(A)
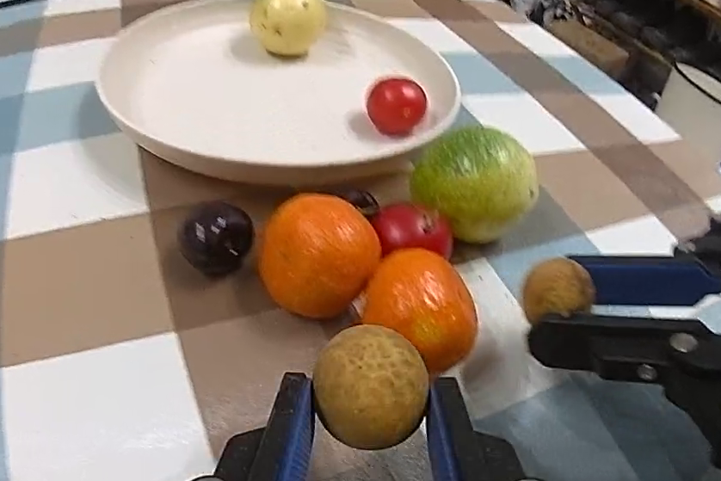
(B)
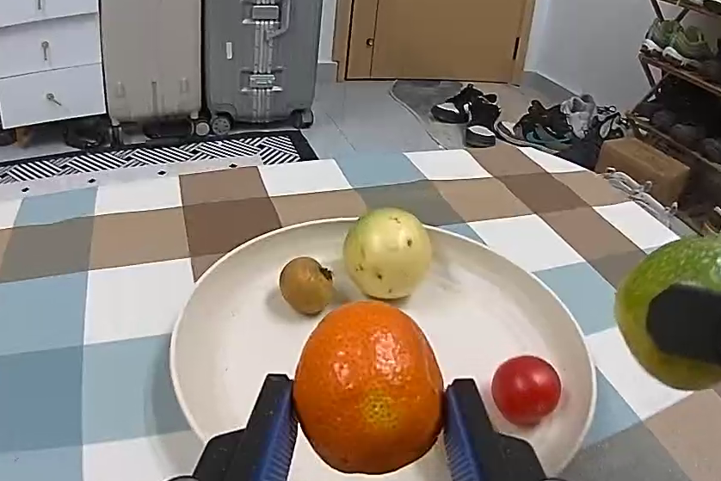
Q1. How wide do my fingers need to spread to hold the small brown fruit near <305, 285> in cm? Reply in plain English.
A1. The small brown fruit near <305, 285> is roughly 3.6 cm across.

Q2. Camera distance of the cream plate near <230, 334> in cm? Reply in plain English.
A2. The cream plate near <230, 334> lies at roughly 33.3 cm from the camera.

